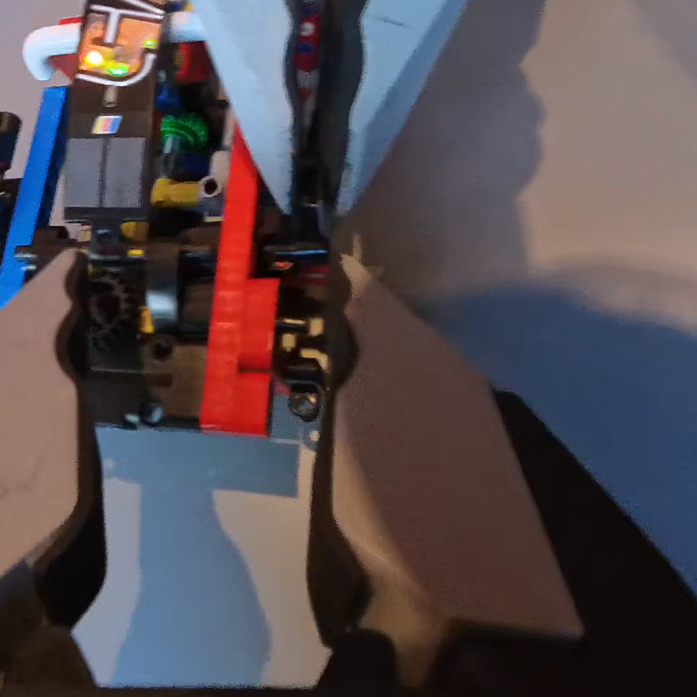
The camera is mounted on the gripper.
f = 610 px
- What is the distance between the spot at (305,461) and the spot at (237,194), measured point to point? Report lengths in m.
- approximately 0.081m
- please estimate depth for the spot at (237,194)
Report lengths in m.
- approximately 0.148m
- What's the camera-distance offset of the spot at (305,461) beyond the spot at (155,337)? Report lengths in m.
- approximately 0.038m
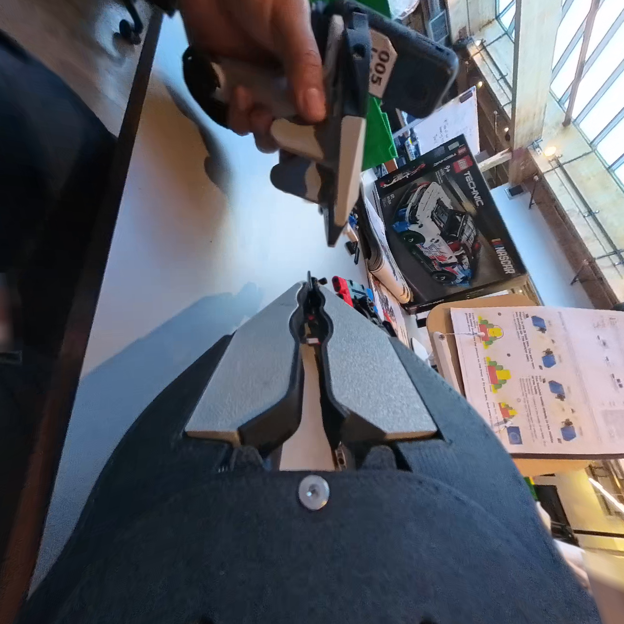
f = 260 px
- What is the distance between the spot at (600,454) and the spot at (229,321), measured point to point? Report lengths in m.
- approximately 0.693m
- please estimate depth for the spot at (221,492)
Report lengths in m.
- approximately 0.050m
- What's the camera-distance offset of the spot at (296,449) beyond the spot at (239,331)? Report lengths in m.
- approximately 0.098m
